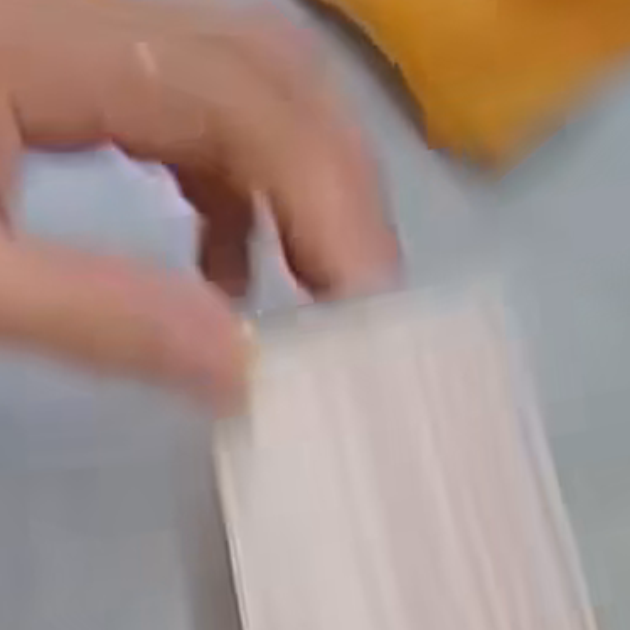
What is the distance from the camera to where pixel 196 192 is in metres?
0.277

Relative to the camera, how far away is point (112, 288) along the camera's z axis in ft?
0.719

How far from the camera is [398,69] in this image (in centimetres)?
35.4

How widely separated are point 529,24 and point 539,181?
0.140 feet

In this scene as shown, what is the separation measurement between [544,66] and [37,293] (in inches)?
7.48

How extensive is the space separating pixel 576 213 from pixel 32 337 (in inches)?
7.20

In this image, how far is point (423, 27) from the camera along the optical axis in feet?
1.165

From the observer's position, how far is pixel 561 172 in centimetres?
36.3

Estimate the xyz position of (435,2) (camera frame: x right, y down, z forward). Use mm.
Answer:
(32, -84, 356)

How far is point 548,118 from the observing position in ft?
1.191

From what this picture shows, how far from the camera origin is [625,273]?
14.20 inches

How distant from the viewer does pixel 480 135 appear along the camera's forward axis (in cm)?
35.9

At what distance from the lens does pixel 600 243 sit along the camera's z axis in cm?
36.2

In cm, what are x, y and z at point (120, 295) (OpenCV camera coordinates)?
(-3.2, -0.3, 21.9)

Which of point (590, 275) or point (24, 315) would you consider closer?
point (24, 315)

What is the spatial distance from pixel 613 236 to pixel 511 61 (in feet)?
0.180

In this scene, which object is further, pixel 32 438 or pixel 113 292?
pixel 32 438

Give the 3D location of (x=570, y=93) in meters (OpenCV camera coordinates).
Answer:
(0.070, -0.061, 0.364)

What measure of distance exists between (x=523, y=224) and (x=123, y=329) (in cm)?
16.5

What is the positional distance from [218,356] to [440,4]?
0.546 feet
